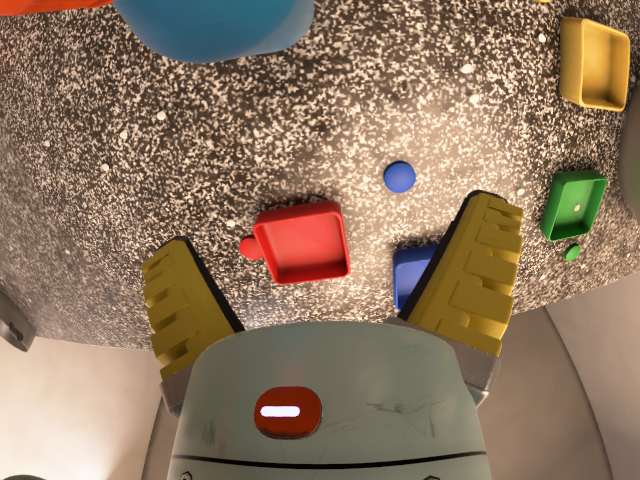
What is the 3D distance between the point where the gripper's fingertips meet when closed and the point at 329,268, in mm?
219

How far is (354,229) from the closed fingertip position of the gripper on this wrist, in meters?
0.198

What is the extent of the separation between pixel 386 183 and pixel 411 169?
2.8cm

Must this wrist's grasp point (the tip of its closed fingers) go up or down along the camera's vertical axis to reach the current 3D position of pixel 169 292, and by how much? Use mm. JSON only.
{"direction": "down", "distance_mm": 17}

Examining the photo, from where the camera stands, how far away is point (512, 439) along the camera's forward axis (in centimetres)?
116.5

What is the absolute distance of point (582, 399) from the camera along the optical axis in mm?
1141

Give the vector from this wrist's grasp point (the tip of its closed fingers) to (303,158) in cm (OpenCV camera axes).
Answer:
(-1.8, -7.7, 14.4)

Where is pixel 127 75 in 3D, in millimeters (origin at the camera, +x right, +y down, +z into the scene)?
(-184, -157, 200)

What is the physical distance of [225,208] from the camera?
0.296 metres

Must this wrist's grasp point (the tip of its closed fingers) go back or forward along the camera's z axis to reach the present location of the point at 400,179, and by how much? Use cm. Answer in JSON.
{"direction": "forward", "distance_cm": 14.5}

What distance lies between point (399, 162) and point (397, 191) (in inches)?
1.16

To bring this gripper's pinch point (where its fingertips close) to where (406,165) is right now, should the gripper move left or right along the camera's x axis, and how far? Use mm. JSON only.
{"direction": "right", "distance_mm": 79}

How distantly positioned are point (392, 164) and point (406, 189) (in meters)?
0.029

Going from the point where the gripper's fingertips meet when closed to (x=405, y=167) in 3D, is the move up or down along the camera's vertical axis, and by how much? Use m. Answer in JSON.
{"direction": "up", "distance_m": 0.069}

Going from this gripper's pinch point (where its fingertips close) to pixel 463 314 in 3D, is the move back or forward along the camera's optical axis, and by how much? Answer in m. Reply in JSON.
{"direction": "back", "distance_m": 0.058}

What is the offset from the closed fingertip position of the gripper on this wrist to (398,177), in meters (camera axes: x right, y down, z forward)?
(0.072, -0.060, 0.144)

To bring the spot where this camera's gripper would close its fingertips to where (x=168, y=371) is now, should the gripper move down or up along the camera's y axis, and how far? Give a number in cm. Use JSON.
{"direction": "down", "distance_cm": 3.3}

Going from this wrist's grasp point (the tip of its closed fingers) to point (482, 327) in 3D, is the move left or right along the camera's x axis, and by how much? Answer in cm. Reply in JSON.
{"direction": "right", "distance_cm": 3.6}

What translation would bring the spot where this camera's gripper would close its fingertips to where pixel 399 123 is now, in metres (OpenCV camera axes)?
(0.069, -0.106, 0.120)

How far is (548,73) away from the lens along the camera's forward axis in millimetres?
188
